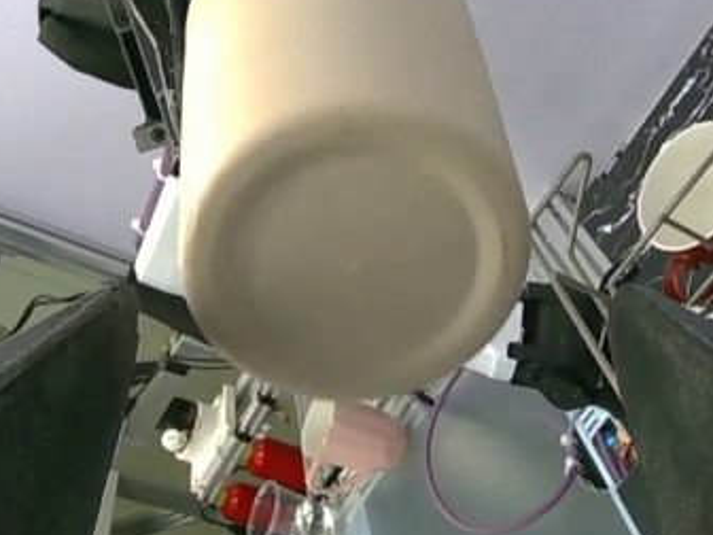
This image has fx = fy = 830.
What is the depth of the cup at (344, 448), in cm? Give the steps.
True span ≈ 13.4 cm
Endpoints: (301, 446), (403, 452)
Apparent span = sqrt((403 - 301)^2 + (452 - 446)^2) = 102 px
Depth = focal length * true span / apparent span = 830 * 13.4 / 102 = 109.0 cm
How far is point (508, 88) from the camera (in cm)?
91.7
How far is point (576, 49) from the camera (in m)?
0.909
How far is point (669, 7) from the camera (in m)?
0.903
